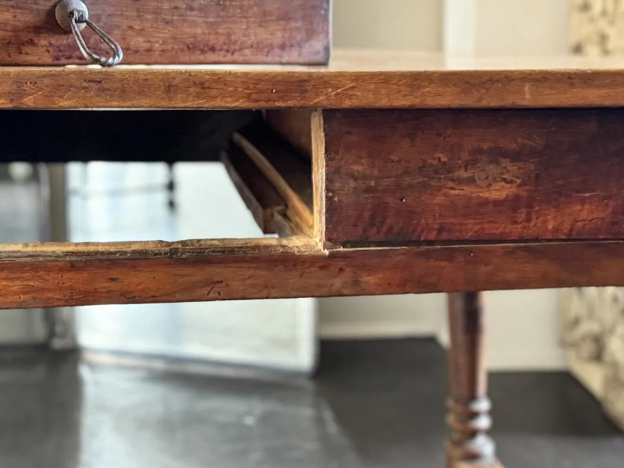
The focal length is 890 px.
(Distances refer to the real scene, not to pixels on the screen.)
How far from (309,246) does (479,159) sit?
14cm

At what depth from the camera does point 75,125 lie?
1.21m

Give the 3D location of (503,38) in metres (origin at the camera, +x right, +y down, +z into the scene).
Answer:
(0.50, -0.51, 2.33)

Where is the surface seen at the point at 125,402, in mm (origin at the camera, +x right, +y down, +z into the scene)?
(-450, 406, 2142)

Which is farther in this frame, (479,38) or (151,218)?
(151,218)

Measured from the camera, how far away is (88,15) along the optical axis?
672 millimetres

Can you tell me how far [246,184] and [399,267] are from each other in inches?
13.1

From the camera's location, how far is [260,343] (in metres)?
2.40

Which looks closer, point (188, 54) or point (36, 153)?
point (188, 54)

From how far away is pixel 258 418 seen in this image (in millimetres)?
2063

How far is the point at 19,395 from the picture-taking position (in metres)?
2.17

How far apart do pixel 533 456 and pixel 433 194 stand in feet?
4.52

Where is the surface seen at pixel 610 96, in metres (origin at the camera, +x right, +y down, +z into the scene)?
(0.21, -0.10, 0.63)

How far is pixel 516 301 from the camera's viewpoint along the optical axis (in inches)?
94.8

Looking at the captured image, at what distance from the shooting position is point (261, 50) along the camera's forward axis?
76 cm

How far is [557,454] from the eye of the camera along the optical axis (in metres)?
1.90

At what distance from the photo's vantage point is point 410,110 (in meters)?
0.64

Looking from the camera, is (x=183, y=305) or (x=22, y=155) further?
(x=183, y=305)

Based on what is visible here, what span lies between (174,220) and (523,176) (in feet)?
6.96

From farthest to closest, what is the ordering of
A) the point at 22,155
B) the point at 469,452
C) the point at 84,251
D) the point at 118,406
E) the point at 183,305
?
the point at 183,305, the point at 118,406, the point at 469,452, the point at 22,155, the point at 84,251

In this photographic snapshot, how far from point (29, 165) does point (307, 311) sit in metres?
0.98

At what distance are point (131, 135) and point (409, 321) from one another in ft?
5.26

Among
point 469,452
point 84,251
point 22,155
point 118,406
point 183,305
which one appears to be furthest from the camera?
point 183,305
